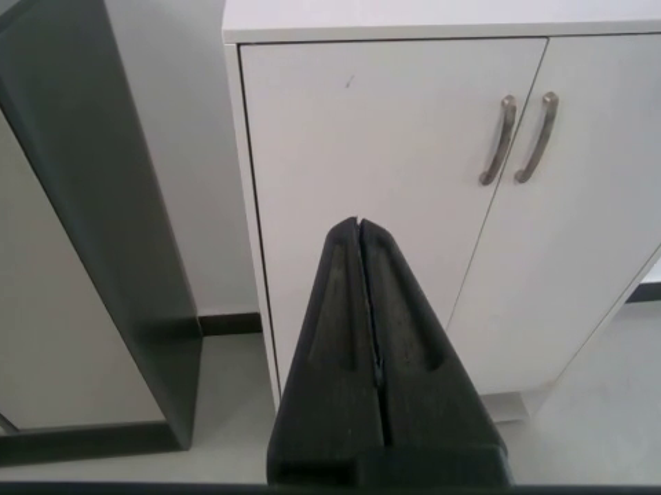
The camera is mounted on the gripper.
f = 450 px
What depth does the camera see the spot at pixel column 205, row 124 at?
About 67.7 centimeters
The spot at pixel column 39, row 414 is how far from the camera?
About 69.6 centimeters
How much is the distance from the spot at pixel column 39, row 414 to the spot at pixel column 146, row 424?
About 16.4 centimeters
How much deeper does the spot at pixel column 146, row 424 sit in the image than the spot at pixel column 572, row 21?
About 36.3 centimeters
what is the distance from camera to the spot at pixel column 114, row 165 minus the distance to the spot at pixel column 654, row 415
About -38.6 centimeters
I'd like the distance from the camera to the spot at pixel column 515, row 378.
About 83.3 centimeters
